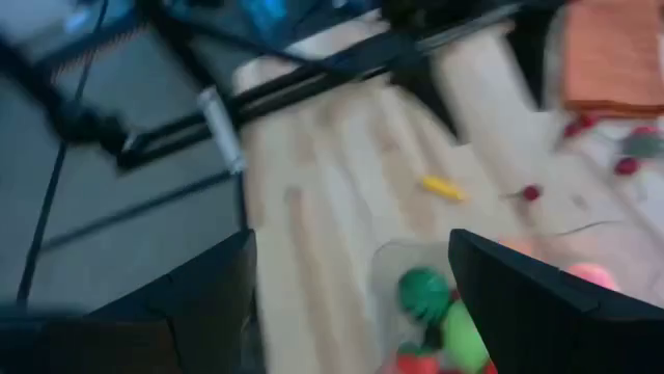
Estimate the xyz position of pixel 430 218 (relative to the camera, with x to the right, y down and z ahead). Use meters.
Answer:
(0.139, 0.046, 0.472)

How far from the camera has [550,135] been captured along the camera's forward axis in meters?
0.481

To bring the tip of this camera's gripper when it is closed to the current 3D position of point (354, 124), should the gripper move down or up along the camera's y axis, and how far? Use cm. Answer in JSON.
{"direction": "up", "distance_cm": 12.8}

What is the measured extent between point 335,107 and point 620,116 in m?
0.432

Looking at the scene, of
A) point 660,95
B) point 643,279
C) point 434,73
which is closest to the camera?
point 434,73

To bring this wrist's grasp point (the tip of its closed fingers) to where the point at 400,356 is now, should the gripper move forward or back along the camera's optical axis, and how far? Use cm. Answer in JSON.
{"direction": "forward", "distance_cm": 25.5}

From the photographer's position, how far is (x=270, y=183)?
587 millimetres

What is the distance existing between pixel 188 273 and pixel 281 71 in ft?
2.237

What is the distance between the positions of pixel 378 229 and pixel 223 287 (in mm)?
423

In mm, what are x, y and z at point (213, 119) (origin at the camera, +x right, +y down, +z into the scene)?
(-213, -120, 614)

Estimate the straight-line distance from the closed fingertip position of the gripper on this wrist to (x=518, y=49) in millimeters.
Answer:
244

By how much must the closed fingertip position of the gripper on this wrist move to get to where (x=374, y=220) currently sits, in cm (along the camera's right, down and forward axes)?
(5.3, 3.2, 38.6)

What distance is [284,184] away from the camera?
1.891ft

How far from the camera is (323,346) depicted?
42.7cm

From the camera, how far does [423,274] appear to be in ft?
1.257

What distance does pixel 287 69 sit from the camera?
0.697 meters

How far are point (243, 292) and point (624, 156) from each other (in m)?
0.539

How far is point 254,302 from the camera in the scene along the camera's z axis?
1.585ft

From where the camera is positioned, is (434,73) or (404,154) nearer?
(434,73)

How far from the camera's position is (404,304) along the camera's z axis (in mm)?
376

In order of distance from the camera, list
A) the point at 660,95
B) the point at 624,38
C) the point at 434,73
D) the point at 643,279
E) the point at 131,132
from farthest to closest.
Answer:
the point at 131,132 > the point at 624,38 > the point at 660,95 > the point at 643,279 > the point at 434,73

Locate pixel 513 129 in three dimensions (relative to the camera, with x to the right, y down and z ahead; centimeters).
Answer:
(27.4, -8.5, 50.3)

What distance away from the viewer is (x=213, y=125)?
62.0cm

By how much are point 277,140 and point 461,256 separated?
22.05 inches

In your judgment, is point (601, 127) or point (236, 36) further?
point (236, 36)

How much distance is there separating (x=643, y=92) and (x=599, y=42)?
0.389 feet

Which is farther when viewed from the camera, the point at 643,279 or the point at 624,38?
the point at 624,38
